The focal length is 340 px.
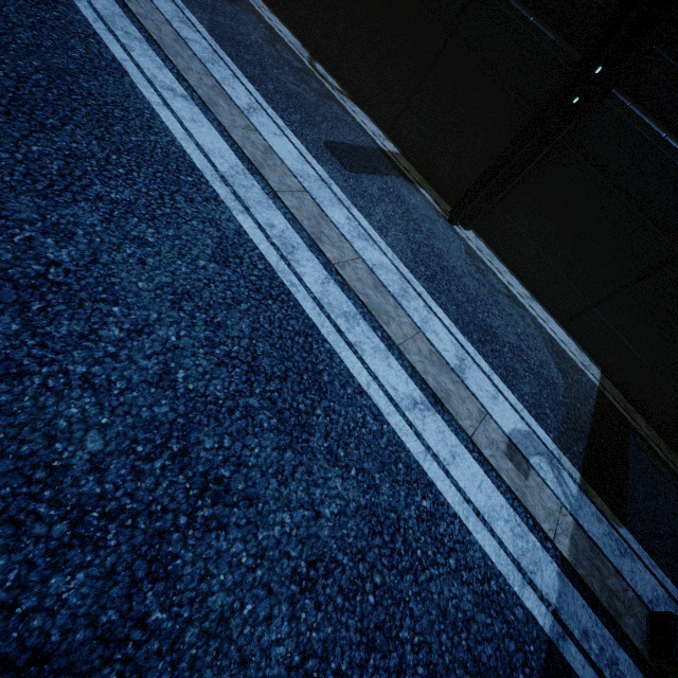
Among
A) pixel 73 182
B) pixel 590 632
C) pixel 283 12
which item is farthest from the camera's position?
pixel 283 12

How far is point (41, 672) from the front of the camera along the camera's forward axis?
1.42m

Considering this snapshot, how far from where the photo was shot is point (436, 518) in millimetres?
2863

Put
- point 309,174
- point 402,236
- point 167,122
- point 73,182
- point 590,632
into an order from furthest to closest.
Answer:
point 402,236 > point 309,174 > point 167,122 > point 590,632 > point 73,182

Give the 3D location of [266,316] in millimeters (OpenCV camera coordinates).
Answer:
(-669, -210, 3123)

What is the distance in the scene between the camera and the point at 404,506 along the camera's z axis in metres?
2.76

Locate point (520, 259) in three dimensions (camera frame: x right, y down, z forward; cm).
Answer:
(393, -173, 733)

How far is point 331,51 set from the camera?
28.1 feet

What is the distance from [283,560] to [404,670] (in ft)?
3.34

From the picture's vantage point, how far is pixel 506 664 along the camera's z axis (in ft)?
8.11

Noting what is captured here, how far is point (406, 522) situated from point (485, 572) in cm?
85

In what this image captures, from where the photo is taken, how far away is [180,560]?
1846mm

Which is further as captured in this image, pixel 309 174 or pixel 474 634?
pixel 309 174

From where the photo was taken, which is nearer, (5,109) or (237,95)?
(5,109)

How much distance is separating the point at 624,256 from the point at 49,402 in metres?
8.36

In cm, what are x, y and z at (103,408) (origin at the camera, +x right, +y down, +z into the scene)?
(-143, 42, 205)

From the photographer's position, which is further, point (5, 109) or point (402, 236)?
point (402, 236)

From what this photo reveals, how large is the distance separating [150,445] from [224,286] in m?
1.50

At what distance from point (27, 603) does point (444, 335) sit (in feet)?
14.2

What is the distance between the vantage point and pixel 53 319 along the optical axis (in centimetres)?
218

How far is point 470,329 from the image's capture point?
5.02m

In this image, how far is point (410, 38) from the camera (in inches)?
290

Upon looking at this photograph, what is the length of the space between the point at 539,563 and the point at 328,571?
226 cm
